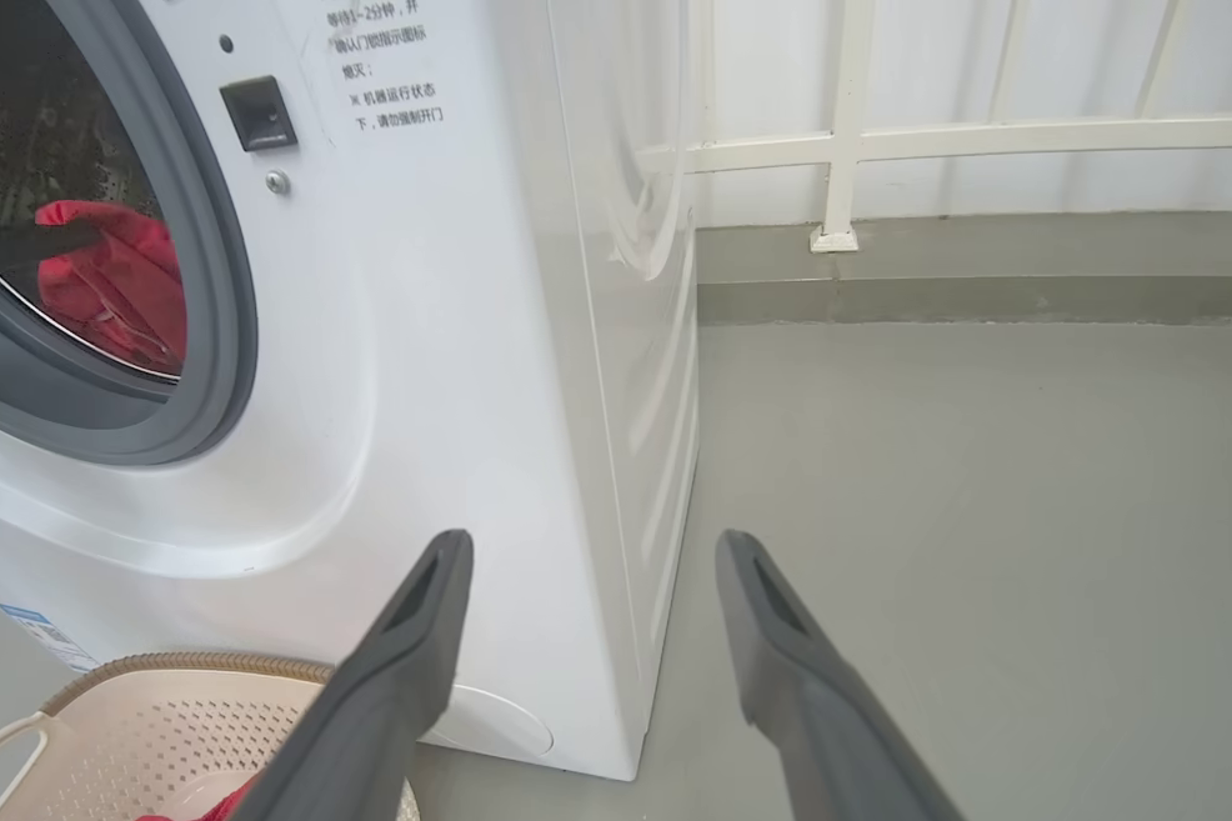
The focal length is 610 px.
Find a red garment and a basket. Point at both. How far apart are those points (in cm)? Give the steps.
Red garment: at (110, 285), depth ~ 36.6 cm
Basket: at (160, 729), depth ~ 46.0 cm
Offset across the image ~ 31.8 cm
Depth offset = 46.0 - 36.6 = 9.4 cm
Straight-line distance = sqrt(offset across the image**2 + depth offset**2) = sqrt(31.8**2 + 9.4**2) = 33.2 cm
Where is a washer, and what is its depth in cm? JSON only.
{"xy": [432, 383], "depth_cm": 22.9}
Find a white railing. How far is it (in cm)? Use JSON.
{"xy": [839, 148], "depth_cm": 81.8}
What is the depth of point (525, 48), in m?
0.170
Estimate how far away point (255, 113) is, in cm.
19.7
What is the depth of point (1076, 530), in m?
0.550
